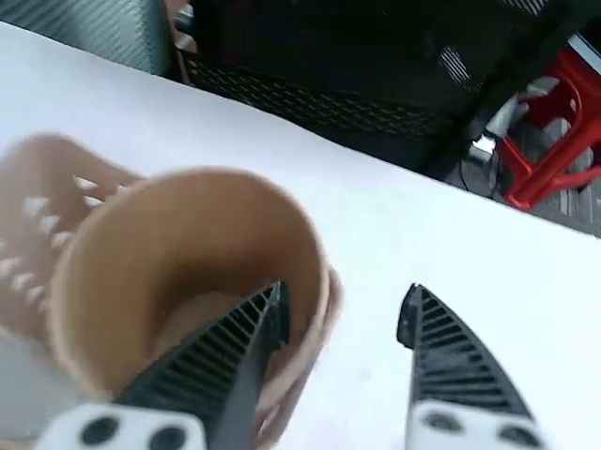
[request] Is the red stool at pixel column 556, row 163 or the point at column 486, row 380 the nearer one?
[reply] point at column 486, row 380
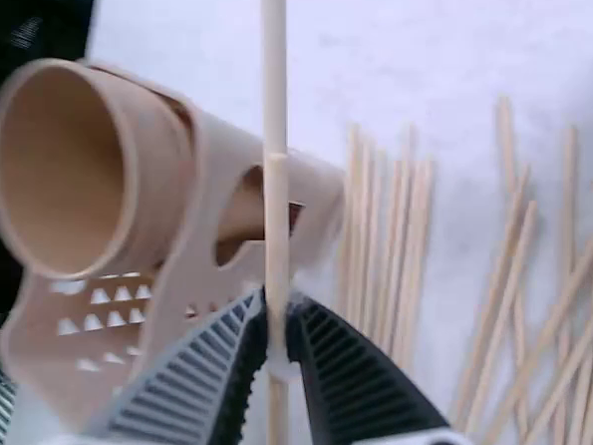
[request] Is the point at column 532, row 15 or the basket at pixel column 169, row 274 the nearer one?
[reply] basket at pixel column 169, row 274
